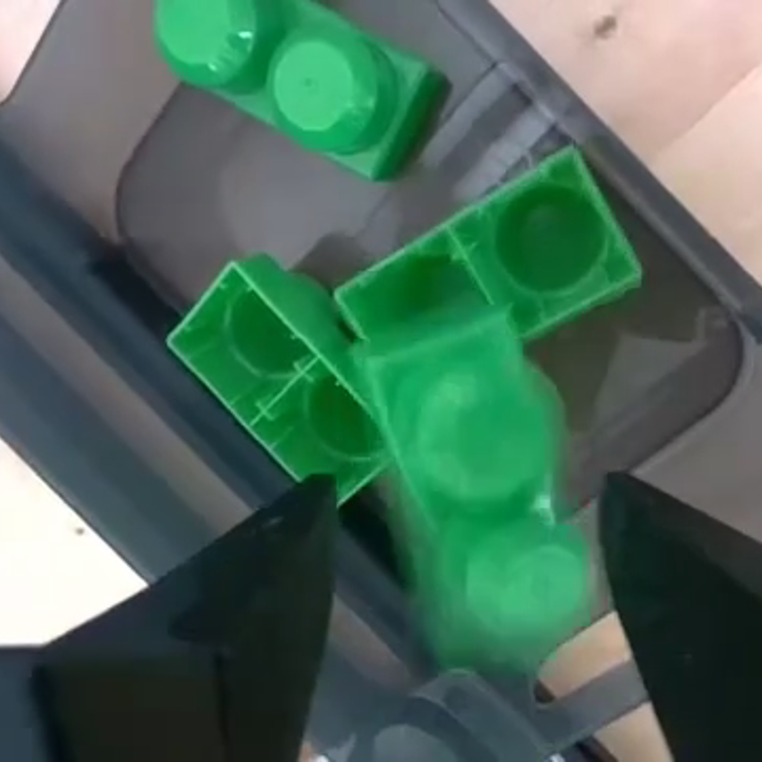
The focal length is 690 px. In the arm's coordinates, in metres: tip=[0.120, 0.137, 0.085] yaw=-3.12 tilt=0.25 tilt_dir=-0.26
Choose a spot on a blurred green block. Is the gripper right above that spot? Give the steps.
Blurred green block: pixel (481, 498)
Where the gripper would land: (503, 424)
Offset right in the picture ≈ -0.004 m
Offset up in the picture ≈ -0.017 m
Picture right, in the arm's axes = (cos(yaw), sin(yaw)) = (cos(-3.12), sin(-3.12)) = (-1.000, -0.022)
Picture up, in the arm's axes = (-sin(yaw), cos(yaw)) = (0.022, -1.000)
Move = offset right × picture right + offset up × picture up = -0.004 × (-1.000, -0.022) + (-0.017) × (0.022, -1.000) = (0.004, 0.017) m
Goal = tip + move = (0.120, 0.137) + (0.004, 0.017) = (0.124, 0.154) m
Length of the move = √(0.004² + 0.017²) = 0.017 m
Lined up (within 0.02 m)? 0.017 < 0.02, so yes
